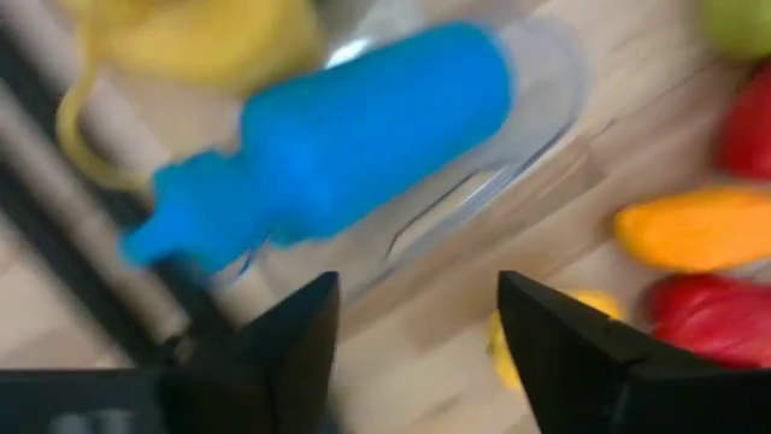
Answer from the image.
the yellow bottle at pixel (198, 24) sideways distance from gripper = left: 7 cm
the blue bottle at pixel (331, 144) side relative to gripper (left/right) = left
the yellow bottle at pixel (198, 24) ahead of fingertips along the gripper's pointing direction = 4 cm
